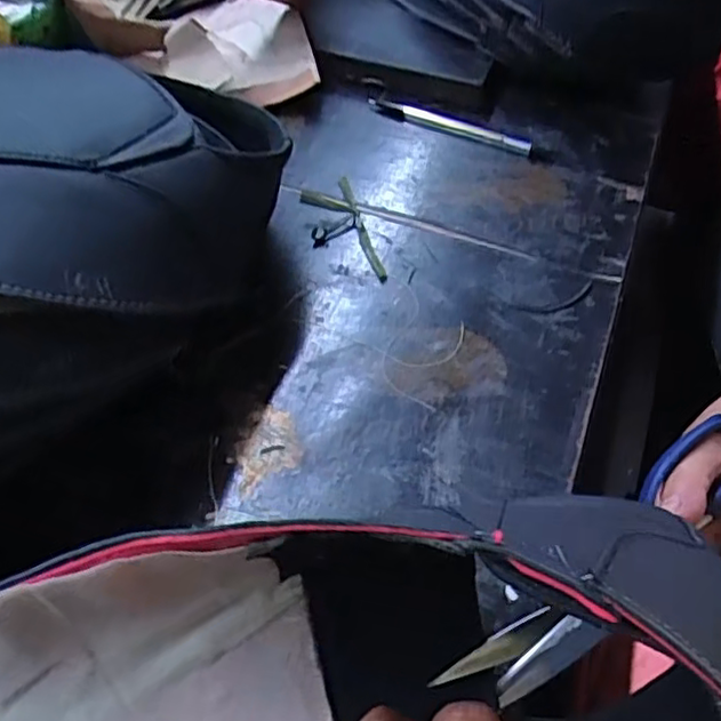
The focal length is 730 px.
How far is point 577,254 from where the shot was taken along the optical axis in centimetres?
46.5

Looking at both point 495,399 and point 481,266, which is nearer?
point 495,399

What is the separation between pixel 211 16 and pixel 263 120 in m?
0.20

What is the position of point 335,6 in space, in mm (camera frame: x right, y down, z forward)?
(-15, -281, 609)

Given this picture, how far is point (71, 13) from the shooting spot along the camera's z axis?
22.47 inches

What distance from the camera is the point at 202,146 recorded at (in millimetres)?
371

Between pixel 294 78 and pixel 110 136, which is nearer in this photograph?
pixel 110 136

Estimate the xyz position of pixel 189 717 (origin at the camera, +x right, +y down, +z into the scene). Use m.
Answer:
(-0.061, 0.131, 0.275)

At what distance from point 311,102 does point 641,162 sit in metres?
0.25

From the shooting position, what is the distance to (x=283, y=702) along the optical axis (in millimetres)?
282

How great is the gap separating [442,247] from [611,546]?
11.44 inches

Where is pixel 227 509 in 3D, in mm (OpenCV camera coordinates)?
(-61, 72, 365)

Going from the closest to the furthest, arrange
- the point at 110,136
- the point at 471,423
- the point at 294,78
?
the point at 110,136, the point at 471,423, the point at 294,78

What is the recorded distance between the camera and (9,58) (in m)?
0.37

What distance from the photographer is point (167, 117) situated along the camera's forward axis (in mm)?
365

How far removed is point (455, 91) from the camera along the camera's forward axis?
55.9 cm

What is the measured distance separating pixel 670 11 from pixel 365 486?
0.38 meters

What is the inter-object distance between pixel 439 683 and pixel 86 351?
0.20 meters

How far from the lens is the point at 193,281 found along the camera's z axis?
1.210 feet

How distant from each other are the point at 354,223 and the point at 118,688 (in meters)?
0.31

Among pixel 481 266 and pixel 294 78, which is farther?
pixel 294 78

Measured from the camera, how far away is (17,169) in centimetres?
31.4

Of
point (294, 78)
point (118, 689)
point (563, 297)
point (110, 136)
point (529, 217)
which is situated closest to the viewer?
point (118, 689)
